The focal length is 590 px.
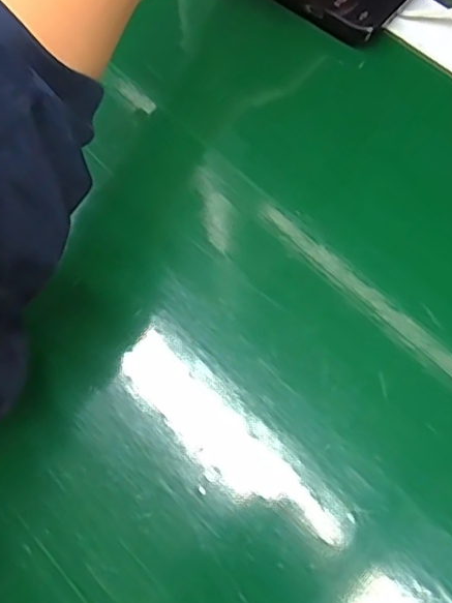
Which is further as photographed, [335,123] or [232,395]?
[335,123]

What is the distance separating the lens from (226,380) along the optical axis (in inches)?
10.75

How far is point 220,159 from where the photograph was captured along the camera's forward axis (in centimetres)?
42.9

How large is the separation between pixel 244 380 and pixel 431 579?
0.110m

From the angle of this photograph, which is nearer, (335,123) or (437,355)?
(437,355)

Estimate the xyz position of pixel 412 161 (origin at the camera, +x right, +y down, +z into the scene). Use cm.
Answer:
(15.2, -11.4, 47.3)

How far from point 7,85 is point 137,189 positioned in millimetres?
223

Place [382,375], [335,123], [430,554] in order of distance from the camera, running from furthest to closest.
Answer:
1. [335,123]
2. [382,375]
3. [430,554]

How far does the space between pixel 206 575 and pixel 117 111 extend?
283 mm

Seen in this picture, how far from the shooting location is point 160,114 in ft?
1.309

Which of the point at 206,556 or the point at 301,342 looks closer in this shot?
the point at 206,556

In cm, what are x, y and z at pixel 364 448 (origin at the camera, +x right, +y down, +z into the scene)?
(6.0, 6.4, 26.0)

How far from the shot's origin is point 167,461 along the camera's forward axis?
0.262 meters

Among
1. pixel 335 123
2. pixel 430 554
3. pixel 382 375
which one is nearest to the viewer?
pixel 430 554

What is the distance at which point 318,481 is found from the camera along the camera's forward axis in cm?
25.6

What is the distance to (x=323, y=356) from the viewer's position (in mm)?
275

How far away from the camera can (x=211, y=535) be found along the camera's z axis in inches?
9.86

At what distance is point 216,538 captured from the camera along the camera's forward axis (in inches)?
9.84

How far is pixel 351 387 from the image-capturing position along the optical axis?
0.883ft

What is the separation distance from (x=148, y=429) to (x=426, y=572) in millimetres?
129

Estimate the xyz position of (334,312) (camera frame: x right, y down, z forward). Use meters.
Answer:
(0.052, 0.005, 0.282)

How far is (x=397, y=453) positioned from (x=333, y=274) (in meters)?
0.088
